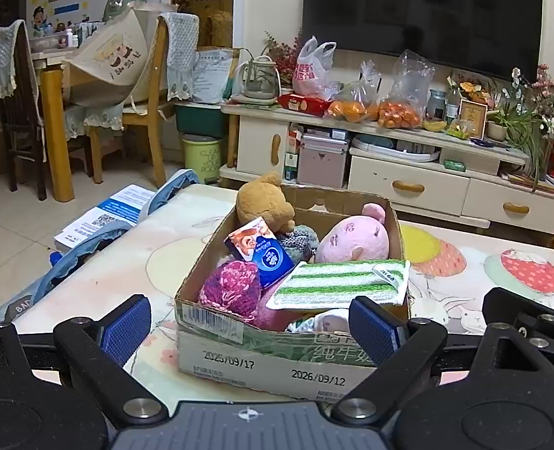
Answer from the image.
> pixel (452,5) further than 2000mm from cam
No.
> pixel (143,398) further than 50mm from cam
Yes.
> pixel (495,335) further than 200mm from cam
No.
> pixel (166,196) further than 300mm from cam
Yes.
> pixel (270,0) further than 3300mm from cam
No.
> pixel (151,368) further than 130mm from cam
Yes.
